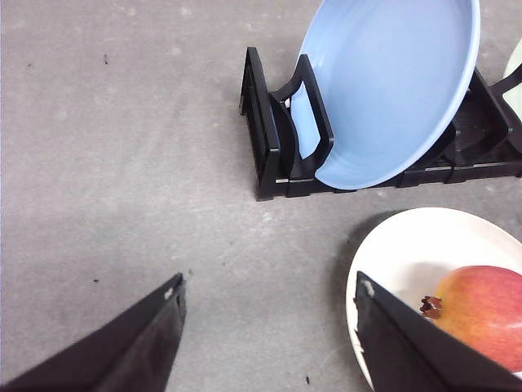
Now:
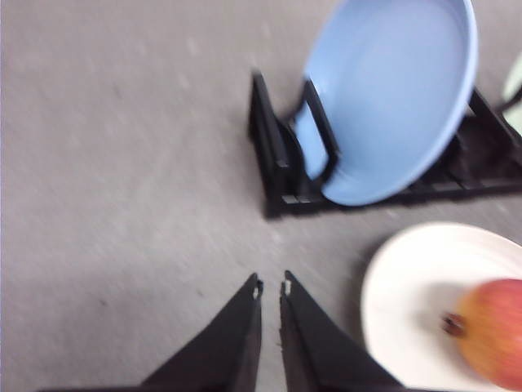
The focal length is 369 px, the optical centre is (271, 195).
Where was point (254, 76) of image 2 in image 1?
[248, 49]
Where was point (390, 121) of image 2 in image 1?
[384, 104]
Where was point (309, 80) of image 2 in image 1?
[305, 55]
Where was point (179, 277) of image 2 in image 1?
[169, 255]
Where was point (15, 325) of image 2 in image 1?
[9, 300]
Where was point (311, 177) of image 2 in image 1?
[304, 158]
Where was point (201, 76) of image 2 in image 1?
[194, 44]
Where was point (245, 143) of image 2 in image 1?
[238, 118]
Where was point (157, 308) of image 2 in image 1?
[149, 285]
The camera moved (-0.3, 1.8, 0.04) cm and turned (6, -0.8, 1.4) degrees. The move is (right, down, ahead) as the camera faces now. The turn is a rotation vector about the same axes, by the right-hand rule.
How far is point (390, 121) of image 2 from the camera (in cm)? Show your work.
Match in image 1: (384, 104)
Lens distortion: small
With the camera's turn undone = (384, 104) rotated by (-6, 0.8, -1.4) degrees = (386, 141)
Shift in y = 141 - 121 = 20 px
Pixels from centre = 141 - 195 = -54 px
Depth = (focal length * move down - pixels from centre * move ahead) / shift = (369 * 1.8 - (-54) * 0.04) / 20 = (664.2 - (-2.16)) / 20 = 666.36 / 20 = 33.3 cm
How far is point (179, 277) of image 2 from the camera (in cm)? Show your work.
Match in image 1: (169, 255)
Lens distortion: small
With the camera's turn undone = (169, 255) rotated by (-6, 0.8, -1.4) degrees = (174, 298)
Shift in y = 298 - 277 = 21 px
Pixels from centre = 298 - 195 = 103 px
Depth = (focal length * move down - pixels from centre * move ahead) / shift = (369 * 1.8 - 103 * 0.04) / 21 = (664.2 - 4.12) / 21 = 660.08 / 21 = 31.4 cm
